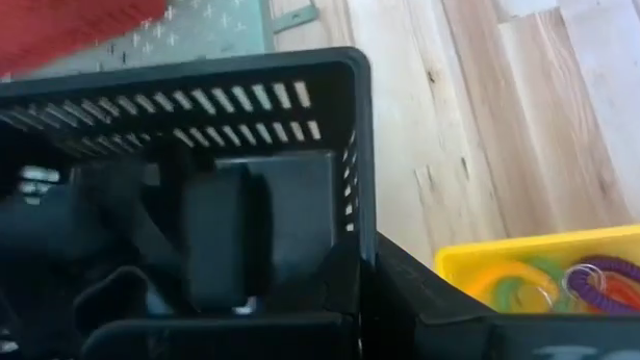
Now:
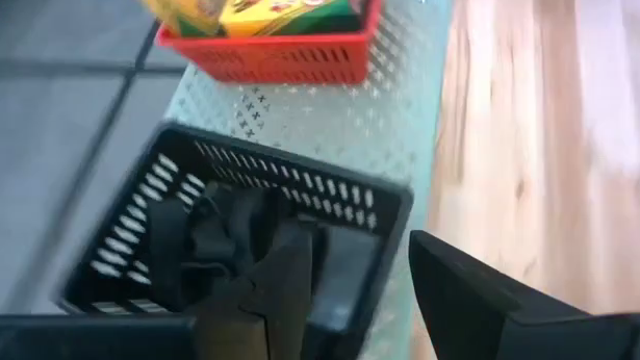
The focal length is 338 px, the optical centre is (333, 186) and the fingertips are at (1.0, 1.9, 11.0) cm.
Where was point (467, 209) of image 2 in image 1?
[380, 117]
